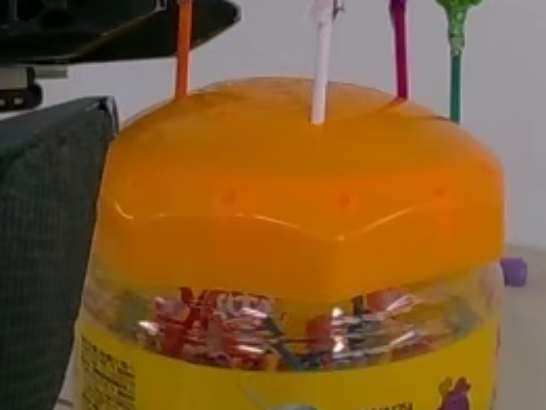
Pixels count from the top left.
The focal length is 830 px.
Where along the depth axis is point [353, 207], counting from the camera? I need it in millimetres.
Roughly 213 mm from the viewpoint.
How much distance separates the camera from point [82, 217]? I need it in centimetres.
Roughly 9.3 cm from the viewpoint.
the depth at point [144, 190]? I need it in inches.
Around 9.1 in.
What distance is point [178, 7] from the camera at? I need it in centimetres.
I'd say 25.0 cm.
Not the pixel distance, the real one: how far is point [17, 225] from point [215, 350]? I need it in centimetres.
About 14.6 cm, straight-line.
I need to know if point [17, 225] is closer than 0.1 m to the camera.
Yes.
